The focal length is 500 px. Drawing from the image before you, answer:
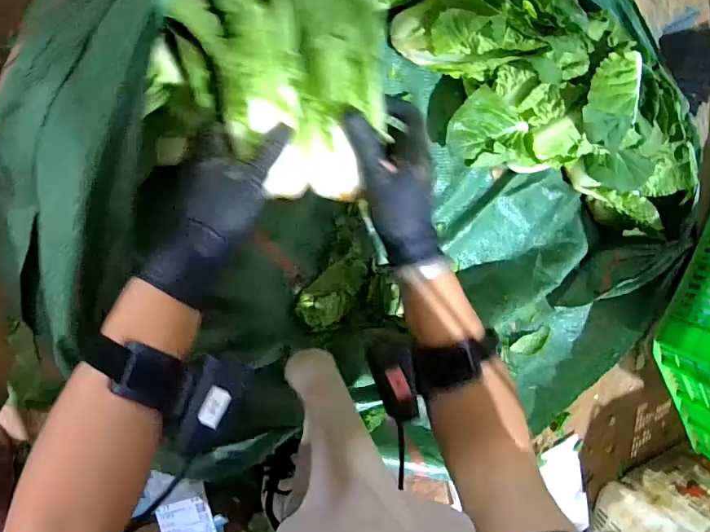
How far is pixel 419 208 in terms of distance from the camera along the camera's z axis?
379 millimetres

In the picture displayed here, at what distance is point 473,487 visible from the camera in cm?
35.6

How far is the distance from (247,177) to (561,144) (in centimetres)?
43.2

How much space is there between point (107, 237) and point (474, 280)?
0.491 metres

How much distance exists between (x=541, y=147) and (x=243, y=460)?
0.495 m

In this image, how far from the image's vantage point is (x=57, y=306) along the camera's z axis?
0.312m

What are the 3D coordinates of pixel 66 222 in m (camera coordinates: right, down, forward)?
(-0.192, -0.030, 0.296)

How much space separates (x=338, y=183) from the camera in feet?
1.275

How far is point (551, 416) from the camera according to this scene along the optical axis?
0.638 m

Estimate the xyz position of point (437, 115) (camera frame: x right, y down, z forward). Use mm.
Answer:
(109, -182, 601)

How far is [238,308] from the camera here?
535mm

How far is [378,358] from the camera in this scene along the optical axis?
0.385 meters

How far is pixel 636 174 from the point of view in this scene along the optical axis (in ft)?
1.949

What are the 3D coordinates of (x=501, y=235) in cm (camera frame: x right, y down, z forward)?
(20.4, -4.0, 66.9)

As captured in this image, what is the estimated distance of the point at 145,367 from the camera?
0.273 meters

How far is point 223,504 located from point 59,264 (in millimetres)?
452

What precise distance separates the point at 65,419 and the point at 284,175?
24.2 centimetres
